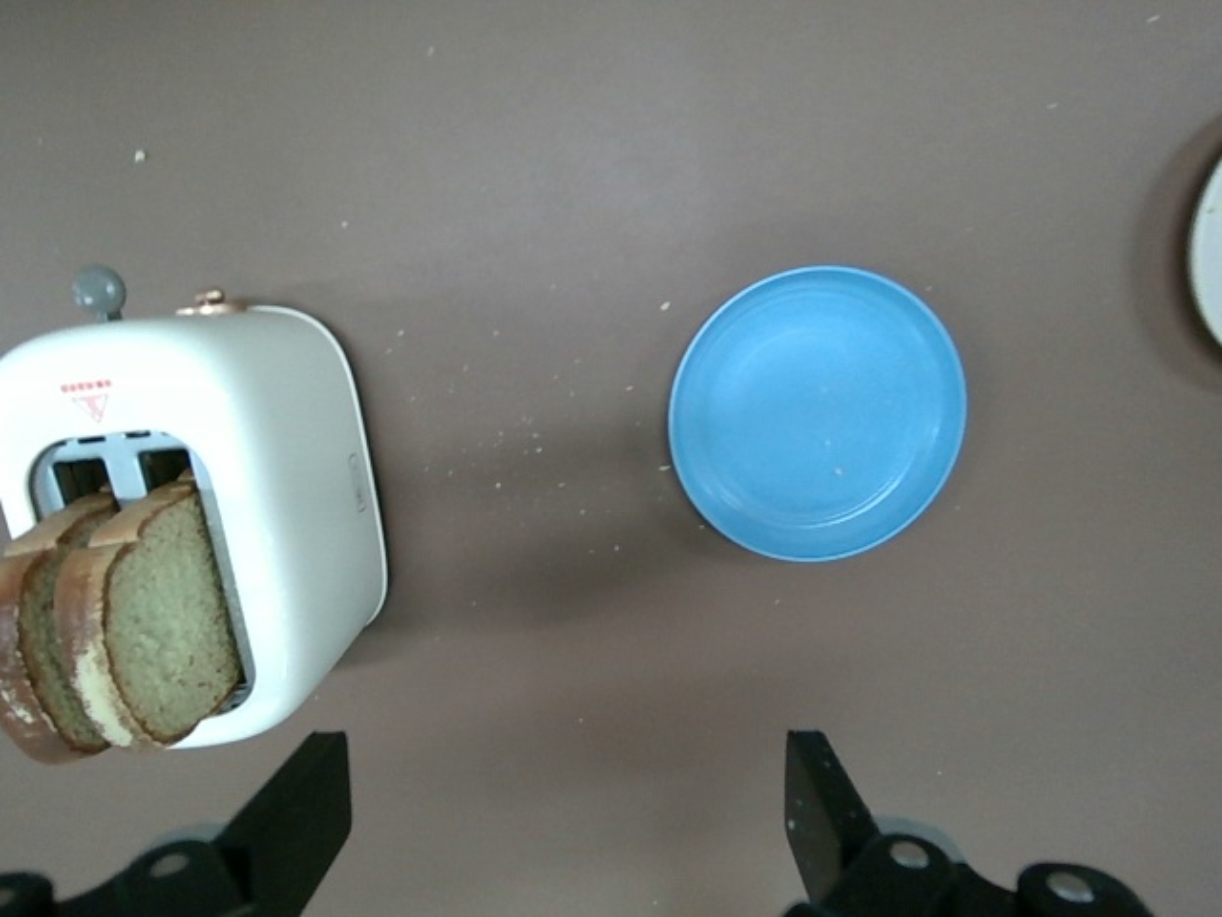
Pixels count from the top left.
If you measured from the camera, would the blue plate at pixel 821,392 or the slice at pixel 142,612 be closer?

the slice

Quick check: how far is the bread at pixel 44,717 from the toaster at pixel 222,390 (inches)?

6.1 inches

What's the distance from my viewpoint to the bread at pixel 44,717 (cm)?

30.3 centimetres

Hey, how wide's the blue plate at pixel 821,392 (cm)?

19.8 centimetres

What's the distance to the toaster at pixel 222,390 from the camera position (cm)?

34.9 centimetres

